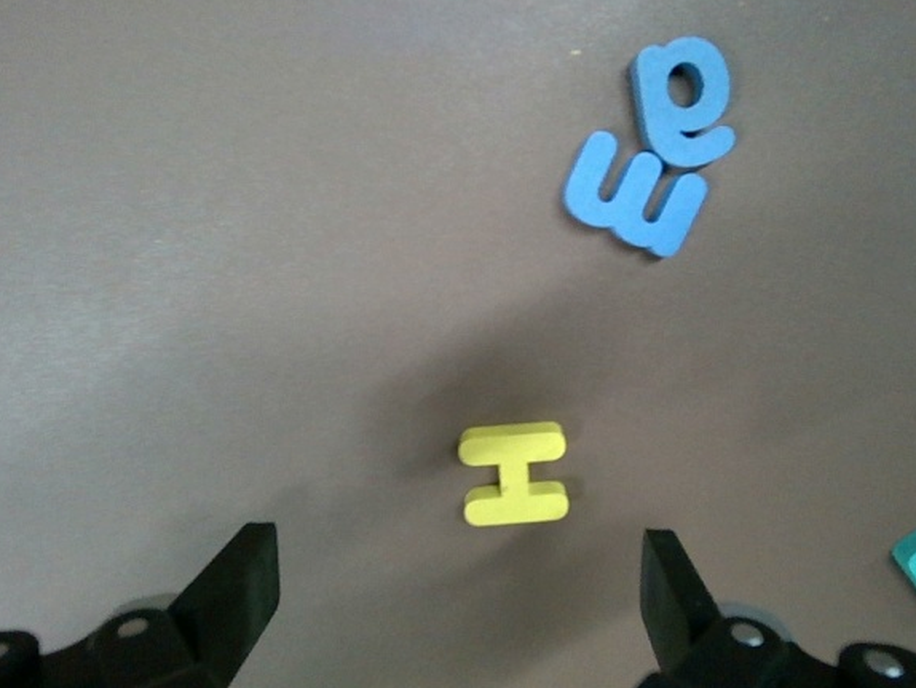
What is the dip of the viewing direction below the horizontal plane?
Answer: approximately 75 deg
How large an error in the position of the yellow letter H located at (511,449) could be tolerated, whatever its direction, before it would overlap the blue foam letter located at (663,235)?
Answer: approximately 5.7 centimeters
